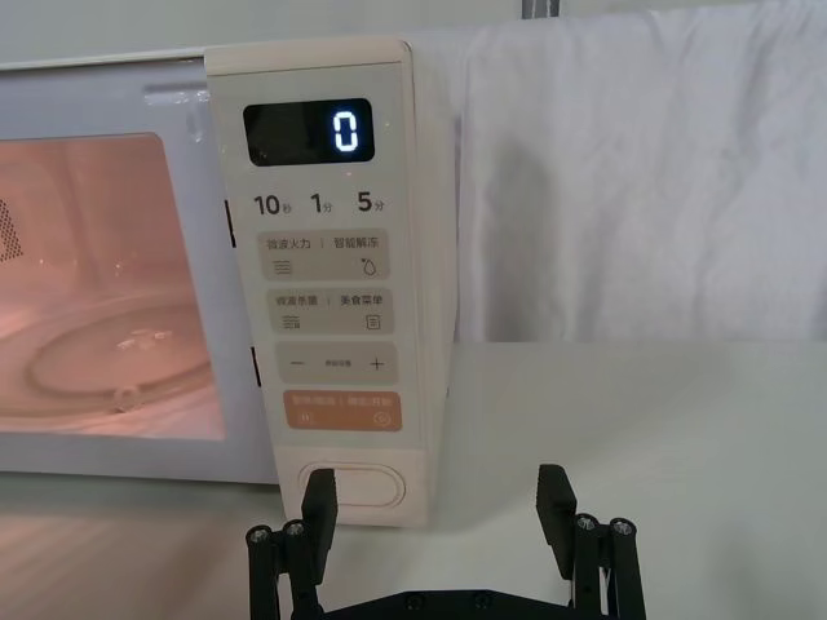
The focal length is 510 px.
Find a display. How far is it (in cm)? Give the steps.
Position in the image: (300, 132)
Edge pixels: (248, 136), (373, 129)
Size in the image = √((373 - 248)² + (136 - 129)²) = 125 px
Real size ≈ 5.2 cm
Depth = focal length × real size / size in the image = 510 × 5.2 / 125 = 21.2 cm
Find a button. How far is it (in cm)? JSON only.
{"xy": [371, 485], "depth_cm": 26.9}
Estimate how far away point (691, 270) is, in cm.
55.4
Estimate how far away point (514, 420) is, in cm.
39.2
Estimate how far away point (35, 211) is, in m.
0.51
